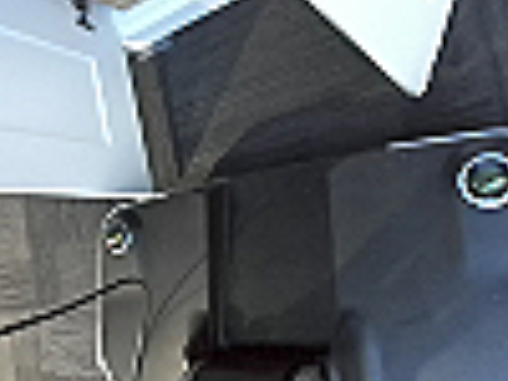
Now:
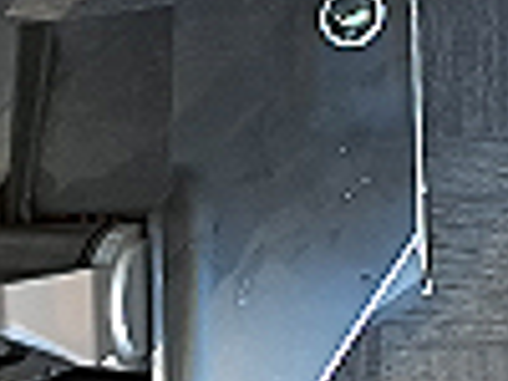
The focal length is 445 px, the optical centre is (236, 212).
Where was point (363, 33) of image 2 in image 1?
[502, 195]
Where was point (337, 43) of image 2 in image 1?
[479, 205]
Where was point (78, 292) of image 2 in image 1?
out of view
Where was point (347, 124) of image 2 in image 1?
[498, 274]
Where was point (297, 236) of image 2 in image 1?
[461, 376]
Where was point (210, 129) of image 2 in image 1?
[370, 278]
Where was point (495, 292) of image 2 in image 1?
out of view
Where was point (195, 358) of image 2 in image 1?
out of view
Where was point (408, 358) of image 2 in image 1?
out of view
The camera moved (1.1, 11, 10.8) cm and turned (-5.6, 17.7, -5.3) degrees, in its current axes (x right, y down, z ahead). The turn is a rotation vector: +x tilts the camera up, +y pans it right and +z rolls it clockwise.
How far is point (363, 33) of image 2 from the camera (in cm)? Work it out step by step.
In image 1: (502, 195)
Lens distortion: small
Without the rotation = (502, 195) rotated by (5.6, -17.7, 5.3) degrees = (343, 172)
Parallax in y = 172 - 33 = 139 px
Pixels from centre = 172 - 212 = -40 px
Depth = (focal length * move down - pixels from centre * move ahead) / parallax = (445 * 11 - (-40) * 10.8) / 139 = (4895 - (-432)) / 139 = 5327 / 139 = 38.3 cm
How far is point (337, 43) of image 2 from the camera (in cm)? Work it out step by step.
In image 1: (479, 205)
Lens distortion: small
Without the rotation = (479, 205) rotated by (5.6, -17.7, 5.3) degrees = (324, 178)
Parallax in y = 178 - 43 = 135 px
Pixels from centre = 178 - 212 = -34 px
Depth = (focal length * move down - pixels from centre * move ahead) / parallax = (445 * 11 - (-34) * 10.8) / 135 = (4895 - (-367.2)) / 135 = 5262.2 / 135 = 39.0 cm
